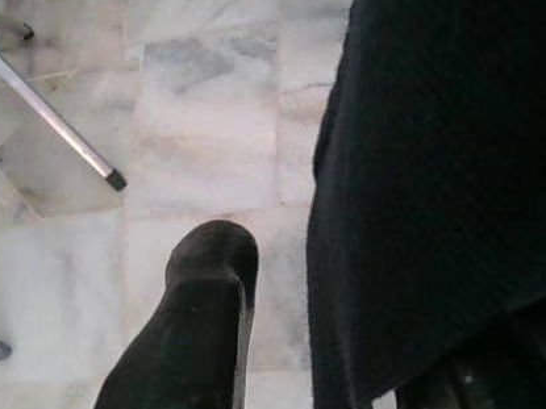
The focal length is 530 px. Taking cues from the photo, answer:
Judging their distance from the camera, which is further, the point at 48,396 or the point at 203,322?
the point at 48,396

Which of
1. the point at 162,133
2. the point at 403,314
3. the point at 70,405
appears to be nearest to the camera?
the point at 403,314

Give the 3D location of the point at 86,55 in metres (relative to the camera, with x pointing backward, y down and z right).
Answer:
(-1.019, -0.283, -0.357)

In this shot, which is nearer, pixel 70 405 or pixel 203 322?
pixel 203 322

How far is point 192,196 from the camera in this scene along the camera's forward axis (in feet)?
2.798

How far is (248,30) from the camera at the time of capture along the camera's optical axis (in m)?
0.932

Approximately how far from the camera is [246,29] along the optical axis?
0.934 m

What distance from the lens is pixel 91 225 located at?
883 millimetres

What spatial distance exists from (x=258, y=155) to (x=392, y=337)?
0.791m

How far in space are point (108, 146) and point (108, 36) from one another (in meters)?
0.239

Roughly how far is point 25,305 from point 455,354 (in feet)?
3.051

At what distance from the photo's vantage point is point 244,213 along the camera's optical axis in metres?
0.820

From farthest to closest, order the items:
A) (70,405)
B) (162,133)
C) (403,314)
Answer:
1. (162,133)
2. (70,405)
3. (403,314)

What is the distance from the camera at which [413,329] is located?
6.1 cm

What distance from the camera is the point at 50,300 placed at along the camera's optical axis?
0.861 meters

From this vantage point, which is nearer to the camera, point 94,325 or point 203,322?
point 203,322

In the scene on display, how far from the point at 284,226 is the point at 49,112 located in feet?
1.322

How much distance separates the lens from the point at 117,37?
1013mm

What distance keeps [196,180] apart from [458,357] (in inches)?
32.04

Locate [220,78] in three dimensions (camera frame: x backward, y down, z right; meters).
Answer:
(-0.915, -0.215, -0.091)

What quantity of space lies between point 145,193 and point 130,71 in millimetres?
249

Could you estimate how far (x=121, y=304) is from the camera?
824mm

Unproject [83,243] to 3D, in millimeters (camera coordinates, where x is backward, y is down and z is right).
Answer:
(-876, 66, -316)
